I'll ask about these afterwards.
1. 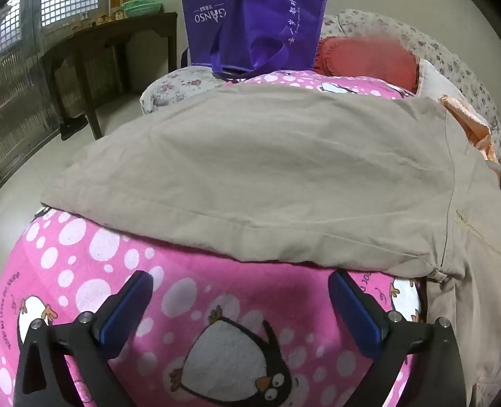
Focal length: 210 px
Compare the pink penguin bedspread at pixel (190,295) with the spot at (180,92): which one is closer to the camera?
pink penguin bedspread at pixel (190,295)
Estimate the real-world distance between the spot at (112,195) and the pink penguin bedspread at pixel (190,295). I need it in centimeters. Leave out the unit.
6.9
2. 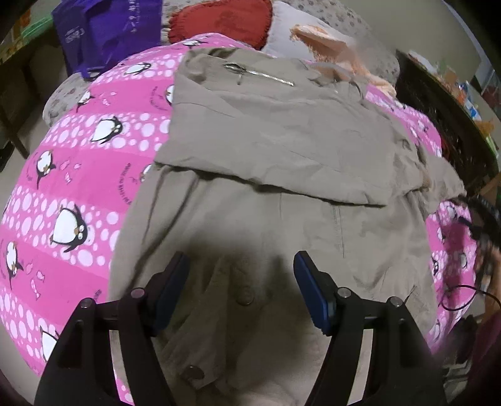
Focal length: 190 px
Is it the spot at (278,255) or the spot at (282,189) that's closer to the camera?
spot at (278,255)
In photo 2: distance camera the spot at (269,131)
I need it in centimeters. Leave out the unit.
21.5
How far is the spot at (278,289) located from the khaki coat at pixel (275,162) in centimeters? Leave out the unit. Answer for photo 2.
11.4
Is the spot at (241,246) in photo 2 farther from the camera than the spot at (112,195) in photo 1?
Yes.
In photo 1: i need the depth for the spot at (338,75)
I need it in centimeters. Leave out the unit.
53.7
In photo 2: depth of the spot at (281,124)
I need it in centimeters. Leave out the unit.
22.1
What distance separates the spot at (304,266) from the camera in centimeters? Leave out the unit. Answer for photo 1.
10.2
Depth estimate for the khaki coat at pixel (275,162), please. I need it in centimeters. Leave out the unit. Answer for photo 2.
17.8
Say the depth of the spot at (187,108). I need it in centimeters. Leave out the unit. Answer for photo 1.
14.0
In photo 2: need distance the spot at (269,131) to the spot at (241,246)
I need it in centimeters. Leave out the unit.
13.8
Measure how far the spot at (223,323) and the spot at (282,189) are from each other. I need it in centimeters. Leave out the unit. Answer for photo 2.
13.3
